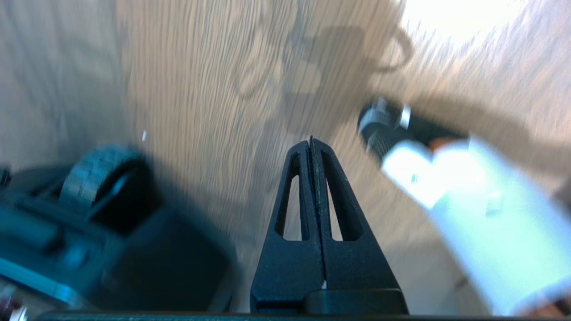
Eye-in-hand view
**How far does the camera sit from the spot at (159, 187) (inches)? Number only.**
20.9

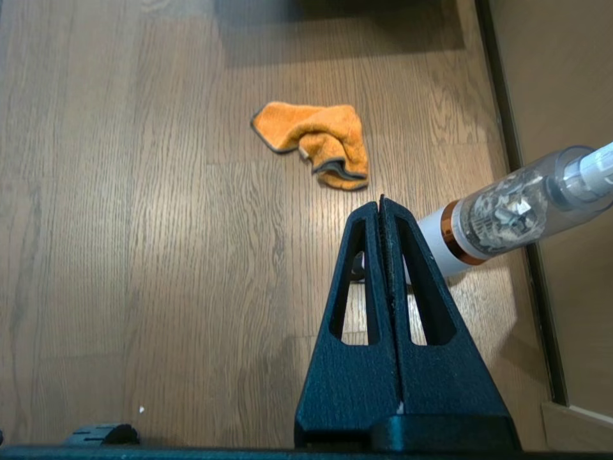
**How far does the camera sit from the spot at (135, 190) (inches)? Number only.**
27.6

